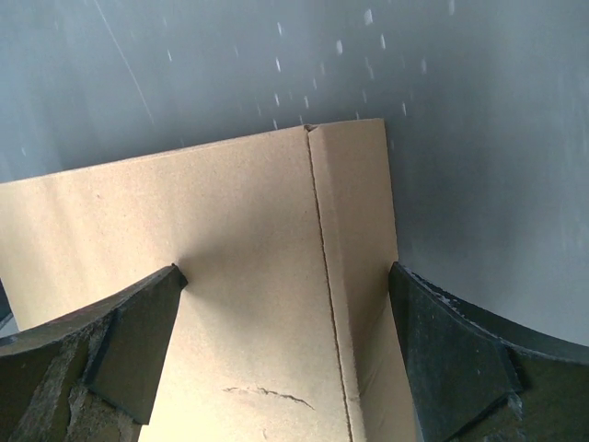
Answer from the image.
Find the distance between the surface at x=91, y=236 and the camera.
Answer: 0.175 m
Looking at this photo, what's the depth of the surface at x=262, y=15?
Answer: 0.163 m
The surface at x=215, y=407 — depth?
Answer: 0.157 m
